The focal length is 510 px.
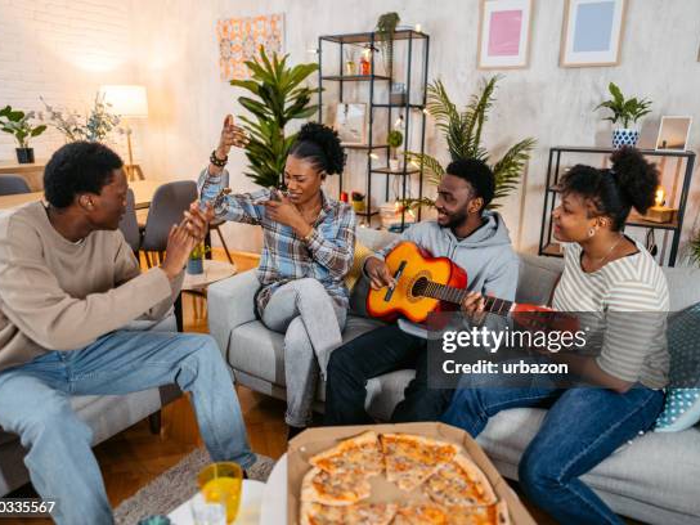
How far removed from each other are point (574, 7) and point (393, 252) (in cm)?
198

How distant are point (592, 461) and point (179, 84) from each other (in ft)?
14.8

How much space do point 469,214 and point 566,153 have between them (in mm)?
1545

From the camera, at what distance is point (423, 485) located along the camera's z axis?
1097mm

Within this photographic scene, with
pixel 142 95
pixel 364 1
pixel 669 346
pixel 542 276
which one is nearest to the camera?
pixel 669 346

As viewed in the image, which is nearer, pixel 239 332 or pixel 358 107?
pixel 239 332

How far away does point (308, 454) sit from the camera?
1167 millimetres

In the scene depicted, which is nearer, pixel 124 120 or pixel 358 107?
pixel 358 107

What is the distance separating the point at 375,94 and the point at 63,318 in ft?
9.51

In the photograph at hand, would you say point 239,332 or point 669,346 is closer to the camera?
point 669,346

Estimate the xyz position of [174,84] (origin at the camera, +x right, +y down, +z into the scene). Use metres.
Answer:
(-1.60, -1.63, 4.69)

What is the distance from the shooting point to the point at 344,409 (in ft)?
5.55

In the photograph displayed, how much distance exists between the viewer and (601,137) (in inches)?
118

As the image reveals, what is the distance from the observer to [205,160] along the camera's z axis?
4686 mm

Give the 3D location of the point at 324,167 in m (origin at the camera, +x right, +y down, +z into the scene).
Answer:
(-0.10, -0.39, 2.09)

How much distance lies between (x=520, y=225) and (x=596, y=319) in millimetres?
2006

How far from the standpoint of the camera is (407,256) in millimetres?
2001

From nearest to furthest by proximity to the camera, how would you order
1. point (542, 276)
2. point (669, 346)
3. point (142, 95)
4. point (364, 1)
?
1. point (669, 346)
2. point (542, 276)
3. point (364, 1)
4. point (142, 95)

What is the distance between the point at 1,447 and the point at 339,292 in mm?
1181

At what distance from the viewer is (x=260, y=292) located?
2.12 m

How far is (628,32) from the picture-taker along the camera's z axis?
2.81 m

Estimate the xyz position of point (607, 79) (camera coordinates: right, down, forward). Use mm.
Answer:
(1482, -1052, 2913)

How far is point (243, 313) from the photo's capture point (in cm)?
211
